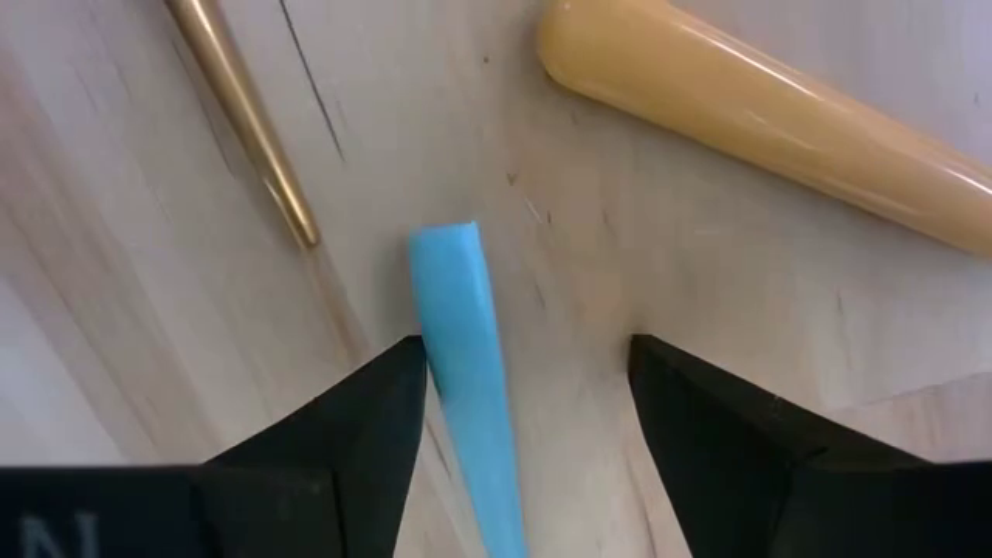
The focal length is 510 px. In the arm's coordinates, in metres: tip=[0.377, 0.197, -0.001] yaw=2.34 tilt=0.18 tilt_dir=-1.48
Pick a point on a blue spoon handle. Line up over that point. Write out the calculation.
Blue spoon handle: at (462, 349)
Where the gripper would land: (542, 358)
Error right in the image ≈ -0.014 m
Error up in the image ≈ 0.007 m
Image right, in the arm's axes = (cos(yaw), sin(yaw)) = (cos(2.34), sin(2.34)) = (-0.696, 0.718)
Image up, in the arm's axes = (-sin(yaw), cos(yaw)) = (-0.718, -0.696)
Move = error right × image right + error up × image up = -0.014 × (-0.696, 0.718) + 0.007 × (-0.718, -0.696) = (0.005, -0.015) m
Target = tip + move = (0.377, 0.197) + (0.005, -0.015) = (0.382, 0.182) m
Length of the move = √(0.005² + (-0.015)²) = 0.016 m
Lined up already (within 0.02 m)? 0.016 < 0.02, so yes
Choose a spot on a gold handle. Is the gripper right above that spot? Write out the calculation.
Gold handle: at (241, 126)
Where the gripper would land: (542, 358)
Error right in the image ≈ -0.057 m
Error up in the image ≈ 0.049 m
Image right, in the arm's axes = (cos(yaw), sin(yaw)) = (cos(2.34), sin(2.34)) = (-0.696, 0.718)
Image up, in the arm's axes = (-sin(yaw), cos(yaw)) = (-0.718, -0.696)
Move = error right × image right + error up × image up = -0.057 × (-0.696, 0.718) + 0.049 × (-0.718, -0.696) = (0.004, -0.075) m
Target = tip + move = (0.377, 0.197) + (0.004, -0.075) = (0.381, 0.122) m
Length of the move = √(0.004² + (-0.075)²) = 0.075 m
Lined up (within 0.02 m)? 0.075 ≥ 0.02, so no
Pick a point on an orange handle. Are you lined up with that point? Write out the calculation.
Orange handle: at (775, 107)
Where the gripper would land: (542, 358)
Error right in the image ≈ 0.038 m
Error up in the image ≈ 0.051 m
Image right, in the arm's axes = (cos(yaw), sin(yaw)) = (cos(2.34), sin(2.34)) = (-0.696, 0.718)
Image up, in the arm's axes = (-sin(yaw), cos(yaw)) = (-0.718, -0.696)
Move = error right × image right + error up × image up = 0.038 × (-0.696, 0.718) + 0.051 × (-0.718, -0.696) = (-0.063, -0.008) m
Target = tip + move = (0.377, 0.197) + (-0.063, -0.008) = (0.314, 0.189) m
Length of the move = √((-0.063)² + (-0.008)²) = 0.064 m
Lined up (within 0.02 m)? 0.064 ≥ 0.02, so no
